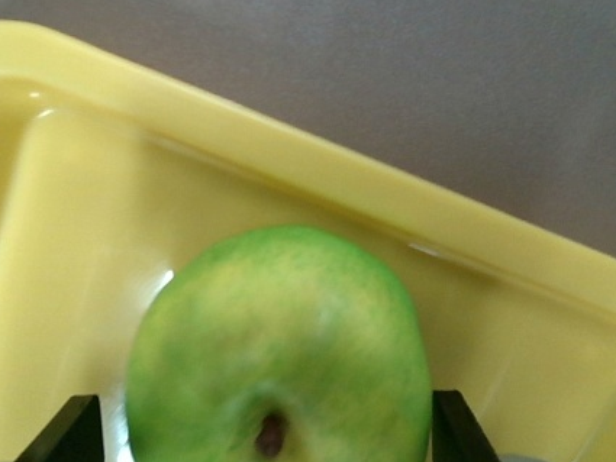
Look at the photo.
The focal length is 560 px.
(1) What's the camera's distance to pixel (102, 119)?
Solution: 16.8 centimetres
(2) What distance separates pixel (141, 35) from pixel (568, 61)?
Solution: 12.8 centimetres
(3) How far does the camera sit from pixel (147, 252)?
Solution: 18.2 centimetres
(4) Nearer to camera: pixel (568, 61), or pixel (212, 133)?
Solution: pixel (212, 133)
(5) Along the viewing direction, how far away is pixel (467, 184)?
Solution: 17.6 centimetres
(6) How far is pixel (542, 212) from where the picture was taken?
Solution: 17.8 centimetres
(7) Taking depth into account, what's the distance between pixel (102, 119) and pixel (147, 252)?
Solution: 4.4 centimetres
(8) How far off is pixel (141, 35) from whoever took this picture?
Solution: 16.6 centimetres
